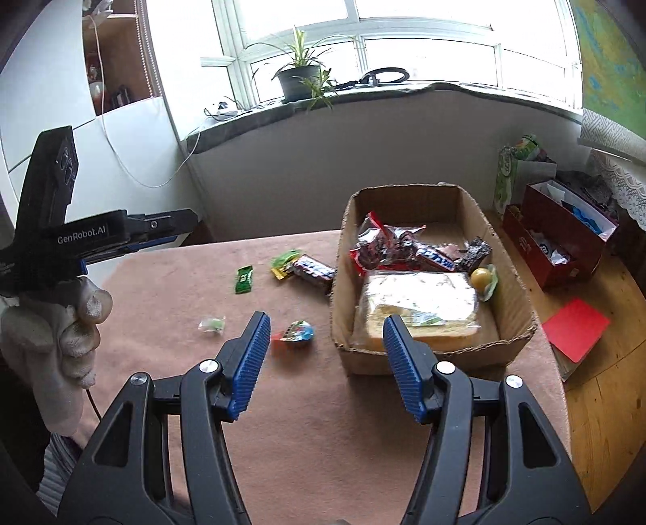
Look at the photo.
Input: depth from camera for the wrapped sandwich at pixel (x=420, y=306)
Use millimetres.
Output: 210 millimetres
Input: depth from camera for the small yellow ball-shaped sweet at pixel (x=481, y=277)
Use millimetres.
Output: 227 millimetres
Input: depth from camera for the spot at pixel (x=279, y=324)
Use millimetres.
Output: 277 millimetres
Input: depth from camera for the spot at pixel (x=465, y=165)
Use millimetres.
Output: 691 millimetres
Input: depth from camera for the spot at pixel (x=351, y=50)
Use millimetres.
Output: 1057 millimetres
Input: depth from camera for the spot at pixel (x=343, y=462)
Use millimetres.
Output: 147 millimetres
